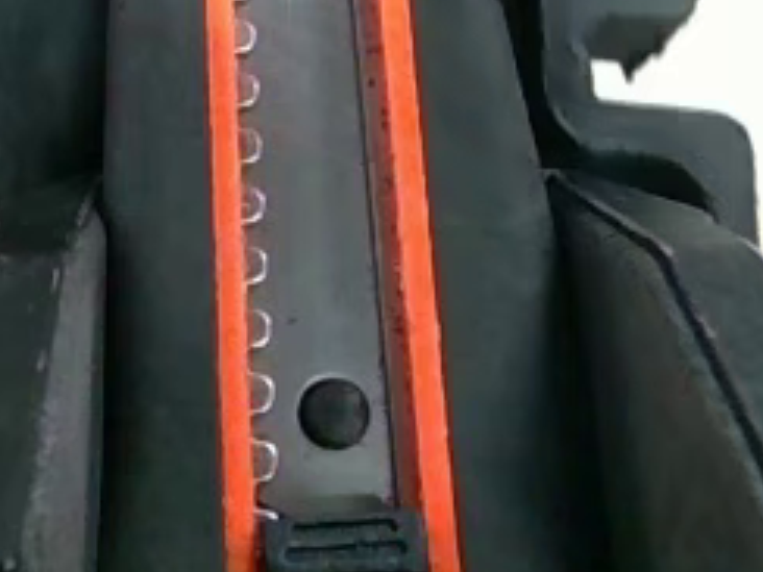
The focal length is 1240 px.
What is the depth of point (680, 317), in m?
0.072
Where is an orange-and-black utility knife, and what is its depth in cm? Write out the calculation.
Location: (295, 336)
Edges: (107, 217), (535, 164)
Size in pixels = sqrt((535 - 107)^2 + (217 - 164)^2) = 431 px
True size ≈ 3.1 cm
Depth = focal length * true size / size in pixels = 1240 * 3.1 / 431 = 8.9 cm
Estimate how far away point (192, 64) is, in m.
0.091
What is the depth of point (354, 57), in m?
0.094
